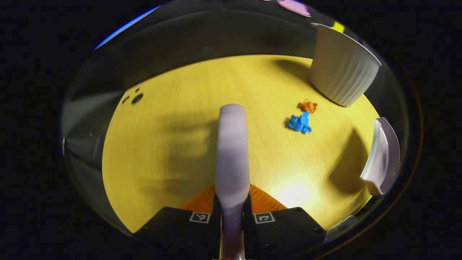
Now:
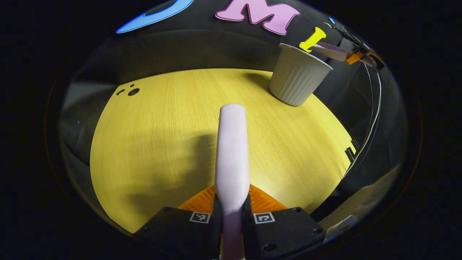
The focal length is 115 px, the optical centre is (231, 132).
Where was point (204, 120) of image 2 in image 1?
hidden
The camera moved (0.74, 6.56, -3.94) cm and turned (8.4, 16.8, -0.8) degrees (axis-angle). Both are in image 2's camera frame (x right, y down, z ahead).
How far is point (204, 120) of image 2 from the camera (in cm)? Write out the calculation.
Match in image 1: hidden, so can't triangulate
Depth by eye: about 26.0 cm
